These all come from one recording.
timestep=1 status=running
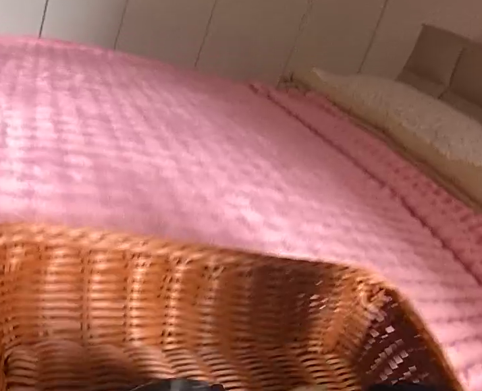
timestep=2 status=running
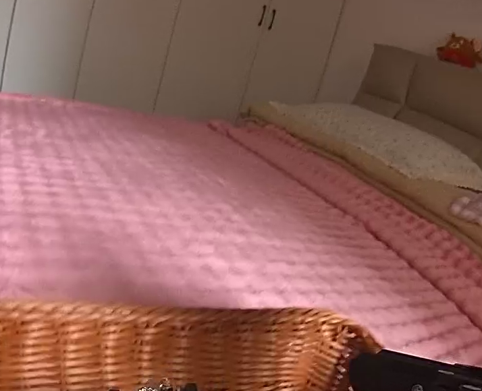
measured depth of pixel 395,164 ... 108.3 centimeters.
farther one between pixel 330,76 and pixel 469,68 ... Pixel 330,76.
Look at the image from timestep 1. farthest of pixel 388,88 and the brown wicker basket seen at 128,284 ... Pixel 388,88.
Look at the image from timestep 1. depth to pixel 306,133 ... 100.6 centimeters.
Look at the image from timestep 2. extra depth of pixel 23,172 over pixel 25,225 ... 13.5 centimeters.
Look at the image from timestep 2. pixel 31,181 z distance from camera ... 50.4 centimeters.
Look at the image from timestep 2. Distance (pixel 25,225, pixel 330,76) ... 233.6 centimeters.
